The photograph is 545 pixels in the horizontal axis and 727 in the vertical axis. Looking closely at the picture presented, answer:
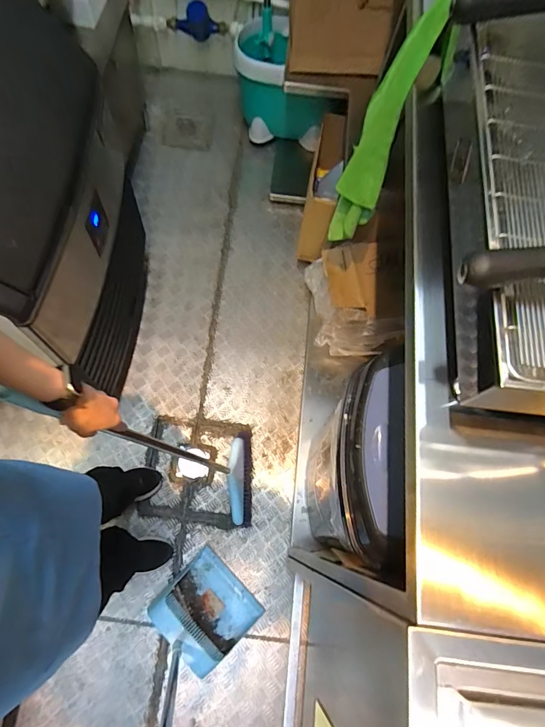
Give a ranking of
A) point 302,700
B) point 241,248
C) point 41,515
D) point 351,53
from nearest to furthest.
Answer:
point 41,515 < point 302,700 < point 351,53 < point 241,248

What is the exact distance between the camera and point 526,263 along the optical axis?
367 mm

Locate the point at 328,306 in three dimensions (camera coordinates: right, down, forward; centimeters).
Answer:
(17.0, -16.6, 127.1)

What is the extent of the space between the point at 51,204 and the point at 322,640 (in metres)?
1.22

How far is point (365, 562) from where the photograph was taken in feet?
2.10

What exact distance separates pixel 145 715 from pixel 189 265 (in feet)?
4.68

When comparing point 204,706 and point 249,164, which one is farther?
point 249,164

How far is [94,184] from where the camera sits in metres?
0.86

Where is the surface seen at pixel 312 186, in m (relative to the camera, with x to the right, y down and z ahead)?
(0.129, -0.604, 1.459)

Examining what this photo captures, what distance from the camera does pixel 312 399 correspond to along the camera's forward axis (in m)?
1.30

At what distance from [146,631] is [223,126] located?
6.112 feet

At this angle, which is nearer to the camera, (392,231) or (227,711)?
(227,711)

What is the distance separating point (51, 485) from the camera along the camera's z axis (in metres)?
0.54

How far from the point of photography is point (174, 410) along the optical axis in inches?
49.61

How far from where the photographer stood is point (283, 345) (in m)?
1.38

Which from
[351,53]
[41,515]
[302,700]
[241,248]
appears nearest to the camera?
[41,515]

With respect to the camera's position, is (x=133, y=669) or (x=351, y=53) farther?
(x=351, y=53)

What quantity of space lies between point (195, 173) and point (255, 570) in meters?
1.54

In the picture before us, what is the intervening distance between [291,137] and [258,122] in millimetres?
143

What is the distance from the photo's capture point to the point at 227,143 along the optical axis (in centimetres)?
168.7

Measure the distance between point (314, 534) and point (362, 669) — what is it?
0.34m

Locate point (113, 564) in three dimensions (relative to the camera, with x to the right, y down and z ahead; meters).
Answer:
(-0.460, 0.584, 0.998)

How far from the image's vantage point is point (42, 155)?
2.335 ft
